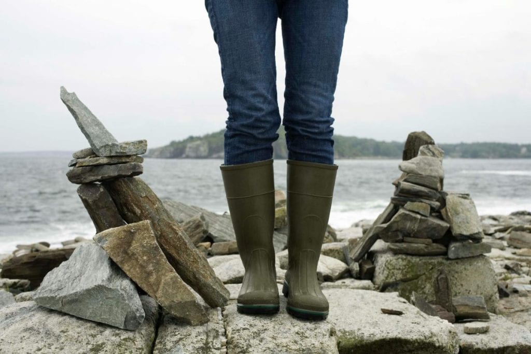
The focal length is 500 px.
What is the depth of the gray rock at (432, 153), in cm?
471.1
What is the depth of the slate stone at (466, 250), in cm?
420.3
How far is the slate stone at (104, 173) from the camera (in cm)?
257.8
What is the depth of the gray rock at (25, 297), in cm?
328.5
